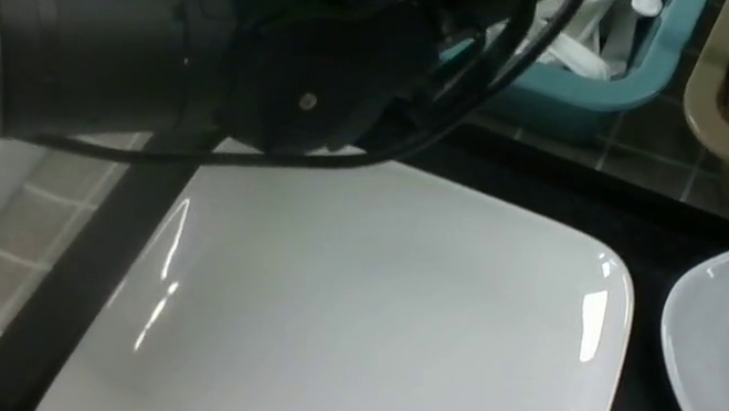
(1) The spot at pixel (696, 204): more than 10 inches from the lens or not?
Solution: yep
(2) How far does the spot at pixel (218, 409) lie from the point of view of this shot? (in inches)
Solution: 19.1
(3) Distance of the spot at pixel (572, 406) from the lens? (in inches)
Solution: 18.1
